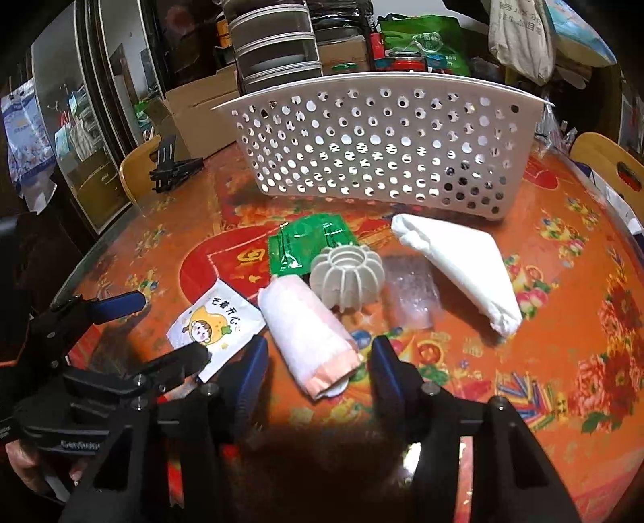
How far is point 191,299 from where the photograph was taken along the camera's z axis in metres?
0.191

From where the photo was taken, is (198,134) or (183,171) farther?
(198,134)

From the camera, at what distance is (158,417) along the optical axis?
0.063 m

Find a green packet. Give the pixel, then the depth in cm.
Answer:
(308,243), 18.6 cm

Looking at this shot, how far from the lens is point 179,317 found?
163mm

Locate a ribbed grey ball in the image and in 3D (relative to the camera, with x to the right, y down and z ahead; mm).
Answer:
(346, 276), at (14, 0, 130)

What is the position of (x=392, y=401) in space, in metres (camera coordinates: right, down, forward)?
(0.028, 0.048, 0.083)

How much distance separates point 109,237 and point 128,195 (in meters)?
0.195

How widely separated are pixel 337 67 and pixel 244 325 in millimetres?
561

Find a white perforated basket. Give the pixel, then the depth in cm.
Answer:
(378, 149), 16.8 cm

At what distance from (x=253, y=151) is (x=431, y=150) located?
0.534ft

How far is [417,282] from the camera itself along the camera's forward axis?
0.160m

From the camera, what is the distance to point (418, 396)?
0.075m

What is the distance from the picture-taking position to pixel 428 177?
0.171 meters

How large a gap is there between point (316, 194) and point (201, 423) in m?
0.218

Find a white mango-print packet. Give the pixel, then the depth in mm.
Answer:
(215,322), 153 mm

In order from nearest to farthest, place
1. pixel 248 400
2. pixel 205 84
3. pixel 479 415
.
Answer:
pixel 479 415, pixel 248 400, pixel 205 84

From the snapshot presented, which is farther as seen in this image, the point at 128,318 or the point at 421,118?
the point at 128,318

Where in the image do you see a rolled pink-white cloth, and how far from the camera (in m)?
[308,334], 0.117 m

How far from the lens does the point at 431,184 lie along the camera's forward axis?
175 mm

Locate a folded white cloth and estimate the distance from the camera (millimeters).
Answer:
(459, 266), 124 millimeters

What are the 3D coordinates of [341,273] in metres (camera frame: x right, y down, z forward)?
(0.011, -0.001, 0.131)

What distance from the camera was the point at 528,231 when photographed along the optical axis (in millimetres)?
170
